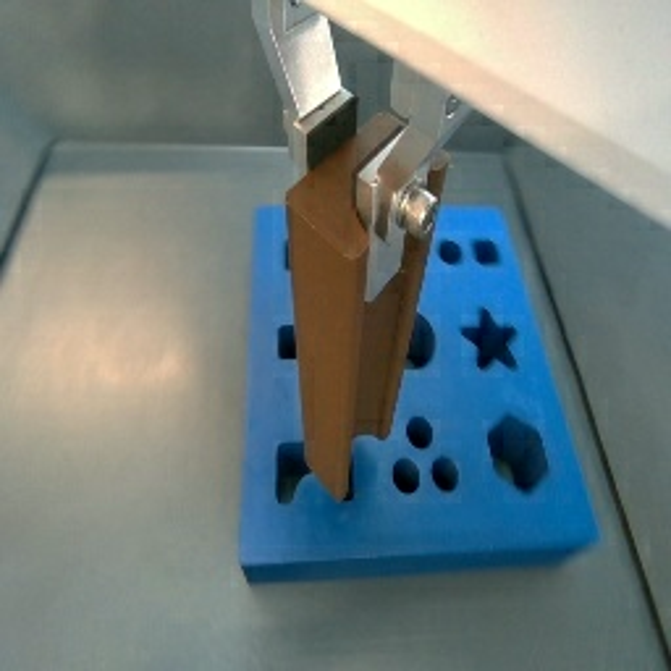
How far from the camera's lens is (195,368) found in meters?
0.350

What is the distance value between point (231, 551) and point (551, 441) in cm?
23.2

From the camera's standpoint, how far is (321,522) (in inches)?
9.96

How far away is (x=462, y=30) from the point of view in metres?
0.073

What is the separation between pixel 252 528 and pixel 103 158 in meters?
0.377

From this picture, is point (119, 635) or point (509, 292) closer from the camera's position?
point (119, 635)

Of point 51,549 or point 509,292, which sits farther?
point 509,292

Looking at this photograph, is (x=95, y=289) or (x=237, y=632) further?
(x=95, y=289)

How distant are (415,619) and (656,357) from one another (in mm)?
237

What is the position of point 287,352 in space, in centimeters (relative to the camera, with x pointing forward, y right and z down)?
(33.3, -3.3, 1.1)

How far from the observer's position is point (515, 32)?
6.8 centimetres

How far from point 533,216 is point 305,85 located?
391 millimetres

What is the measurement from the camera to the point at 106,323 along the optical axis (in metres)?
0.365

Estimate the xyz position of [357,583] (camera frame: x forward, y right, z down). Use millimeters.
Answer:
(285, 21, 130)

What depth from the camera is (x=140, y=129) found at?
0.459 m

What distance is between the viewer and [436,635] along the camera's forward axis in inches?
10.76

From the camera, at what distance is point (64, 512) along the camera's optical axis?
0.964ft

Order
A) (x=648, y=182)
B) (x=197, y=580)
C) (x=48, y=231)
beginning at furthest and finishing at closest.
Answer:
(x=48, y=231) > (x=197, y=580) > (x=648, y=182)

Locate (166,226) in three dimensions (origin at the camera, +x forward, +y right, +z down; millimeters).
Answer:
(418, -166, -84)

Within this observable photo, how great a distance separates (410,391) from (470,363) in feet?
0.171

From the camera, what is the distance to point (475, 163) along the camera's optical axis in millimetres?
485

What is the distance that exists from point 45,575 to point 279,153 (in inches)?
14.66

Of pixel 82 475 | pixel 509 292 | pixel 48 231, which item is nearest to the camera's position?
pixel 82 475
